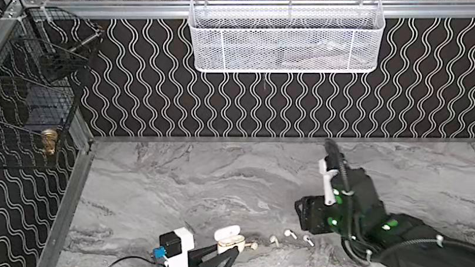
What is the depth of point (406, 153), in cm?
120.8
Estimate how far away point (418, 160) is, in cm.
119.0
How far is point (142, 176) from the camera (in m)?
1.150
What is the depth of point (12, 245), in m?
0.928
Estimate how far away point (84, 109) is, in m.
1.191
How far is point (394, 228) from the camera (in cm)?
66.5
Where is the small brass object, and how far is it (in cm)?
(49, 136), 82.8 cm
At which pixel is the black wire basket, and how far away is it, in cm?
(20, 101), 94.8 cm
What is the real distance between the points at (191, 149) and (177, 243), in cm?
56.7
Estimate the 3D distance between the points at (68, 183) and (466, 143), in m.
1.104
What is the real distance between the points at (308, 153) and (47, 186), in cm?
67.2
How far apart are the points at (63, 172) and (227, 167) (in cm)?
44.0
